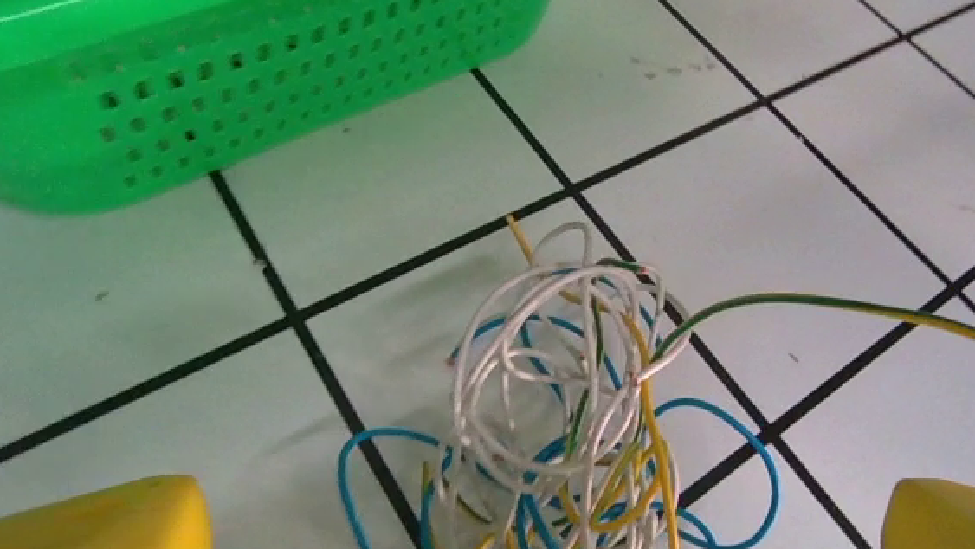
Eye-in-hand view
the green basket at [198, 4] alignment move from the gripper's centerline:
Left by 64 mm; up by 60 mm
the green basket at [198, 4] axial distance ahead of gripper:
63 mm
